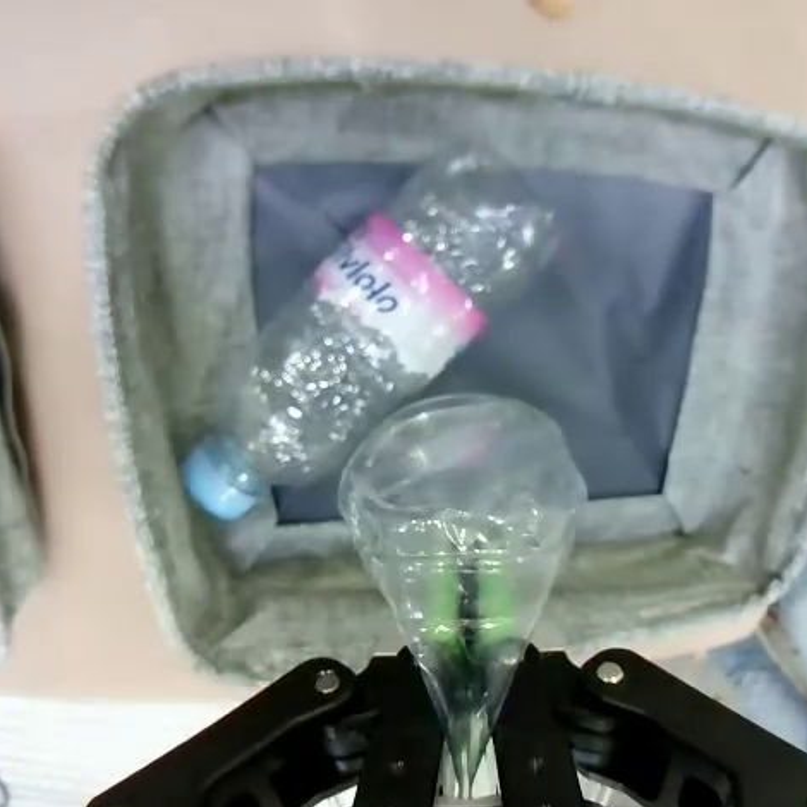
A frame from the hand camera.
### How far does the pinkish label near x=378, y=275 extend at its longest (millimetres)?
~54mm.

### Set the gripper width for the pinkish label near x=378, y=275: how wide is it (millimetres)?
~29mm.

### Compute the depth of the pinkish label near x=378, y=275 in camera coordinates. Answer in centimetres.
~20.0cm.

